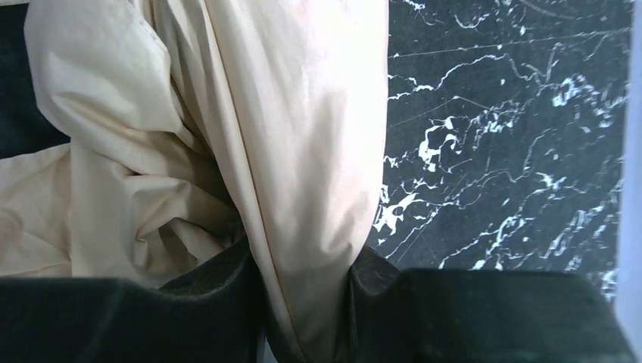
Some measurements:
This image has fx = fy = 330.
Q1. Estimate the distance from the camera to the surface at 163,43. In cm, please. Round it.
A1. approx. 9 cm

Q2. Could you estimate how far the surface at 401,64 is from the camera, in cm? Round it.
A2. approx. 20 cm

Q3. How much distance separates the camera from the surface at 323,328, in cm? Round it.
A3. approx. 9 cm

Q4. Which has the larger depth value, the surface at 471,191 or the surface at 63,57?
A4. the surface at 471,191

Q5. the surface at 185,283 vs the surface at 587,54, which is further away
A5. the surface at 587,54

